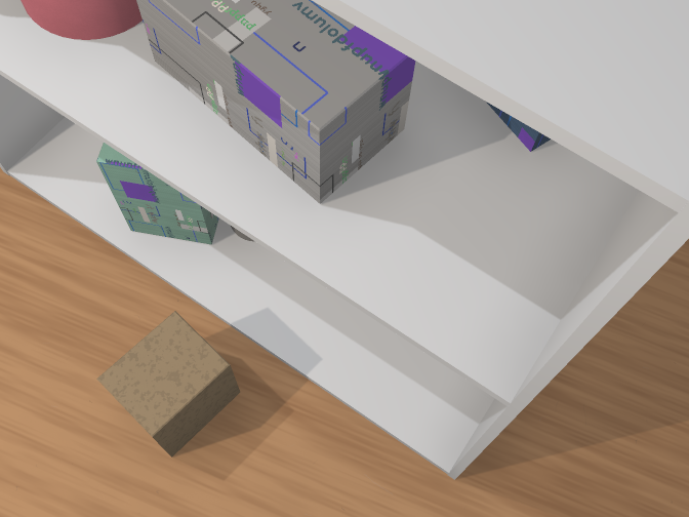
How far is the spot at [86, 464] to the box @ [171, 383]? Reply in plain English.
A string stretched from the spot at [86, 464] to the box @ [171, 383] would measure 105 mm.
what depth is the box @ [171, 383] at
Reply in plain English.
The camera sees the box @ [171, 383] at a depth of 510 mm.
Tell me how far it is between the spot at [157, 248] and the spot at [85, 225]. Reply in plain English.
The straight-line distance between the spot at [157, 248] and the spot at [85, 225] is 61 mm.
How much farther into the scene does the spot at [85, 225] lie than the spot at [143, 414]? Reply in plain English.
Depth-wise, the spot at [85, 225] exceeds the spot at [143, 414] by 127 mm.
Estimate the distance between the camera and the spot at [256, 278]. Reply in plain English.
The z-distance from the camera to the spot at [256, 278] is 612 mm.
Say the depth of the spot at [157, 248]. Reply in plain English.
The camera depth at the spot at [157, 248] is 620 mm.
